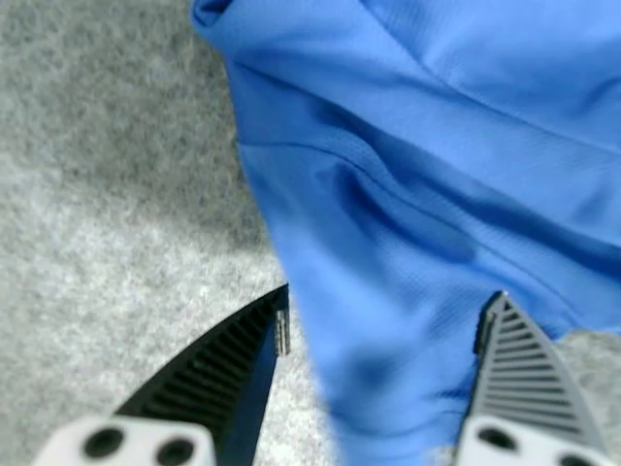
How far is the spot at <112, 436> from the spot at <83, 246> (centimeters)? The segment joining the spot at <112, 436> and the spot at <83, 246> has a length of 7.9 centimeters.
Which of the two, the spot at <587, 269> or the spot at <112, 436>, is further from the camera? Of the spot at <587, 269> and the spot at <112, 436>, the one with the larger depth is the spot at <587, 269>.
How much distance separates the camera from the spot at <511, 53> (centimeters)? The picture puts the spot at <511, 53> at a depth of 12.2 centimeters.
Estimate depth: the spot at <344, 322>. In centimeters, please. From the lens, the spot at <344, 322> is about 13.3 centimeters away.
